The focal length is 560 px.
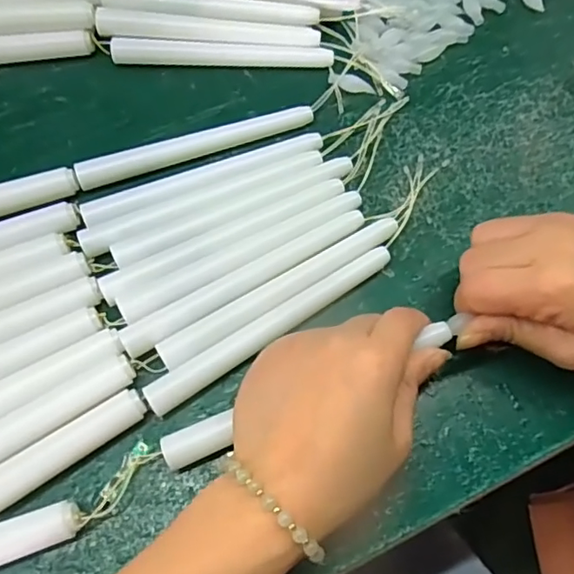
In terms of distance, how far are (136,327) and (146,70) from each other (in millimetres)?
192

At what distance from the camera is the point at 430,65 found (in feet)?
1.240

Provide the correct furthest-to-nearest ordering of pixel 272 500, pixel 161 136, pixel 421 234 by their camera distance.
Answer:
pixel 161 136 > pixel 421 234 > pixel 272 500

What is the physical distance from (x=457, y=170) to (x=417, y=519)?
20.3cm

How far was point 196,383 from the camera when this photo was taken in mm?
292

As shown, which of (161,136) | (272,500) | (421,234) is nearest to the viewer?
(272,500)

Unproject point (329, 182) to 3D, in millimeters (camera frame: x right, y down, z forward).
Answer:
(25, -62, 335)

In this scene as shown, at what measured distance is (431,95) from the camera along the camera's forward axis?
370 millimetres

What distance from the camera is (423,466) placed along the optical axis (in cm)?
27.6

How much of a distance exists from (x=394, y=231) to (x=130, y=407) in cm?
17.2

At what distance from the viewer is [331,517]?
0.226 metres

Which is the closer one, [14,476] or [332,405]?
[332,405]

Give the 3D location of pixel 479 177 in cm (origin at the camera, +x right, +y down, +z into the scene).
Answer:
(11.8, -6.7, 34.3)

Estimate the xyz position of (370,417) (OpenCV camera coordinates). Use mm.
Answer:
(34, 54, 233)

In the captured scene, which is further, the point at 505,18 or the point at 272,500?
the point at 505,18

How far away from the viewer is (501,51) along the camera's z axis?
38.2cm

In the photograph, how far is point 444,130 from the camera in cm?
35.8

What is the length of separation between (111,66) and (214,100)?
76 mm

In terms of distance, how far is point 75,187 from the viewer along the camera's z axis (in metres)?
0.338

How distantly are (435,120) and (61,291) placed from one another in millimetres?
250

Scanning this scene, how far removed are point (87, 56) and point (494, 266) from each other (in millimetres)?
305

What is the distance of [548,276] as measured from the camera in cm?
25.1

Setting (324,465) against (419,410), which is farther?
(419,410)
